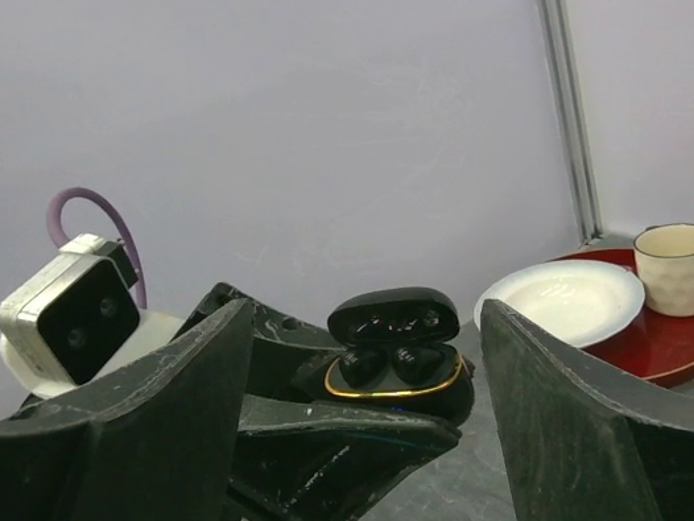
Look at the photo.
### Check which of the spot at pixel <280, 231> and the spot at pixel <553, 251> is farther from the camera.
spot at pixel <553, 251>

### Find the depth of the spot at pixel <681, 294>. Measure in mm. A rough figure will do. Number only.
576

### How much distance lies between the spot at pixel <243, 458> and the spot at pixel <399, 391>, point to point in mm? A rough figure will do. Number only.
68

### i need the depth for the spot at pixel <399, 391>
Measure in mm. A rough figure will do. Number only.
180

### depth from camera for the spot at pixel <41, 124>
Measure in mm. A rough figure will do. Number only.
547

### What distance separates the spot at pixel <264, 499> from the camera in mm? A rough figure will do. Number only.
206

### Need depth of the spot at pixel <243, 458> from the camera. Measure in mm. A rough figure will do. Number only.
201

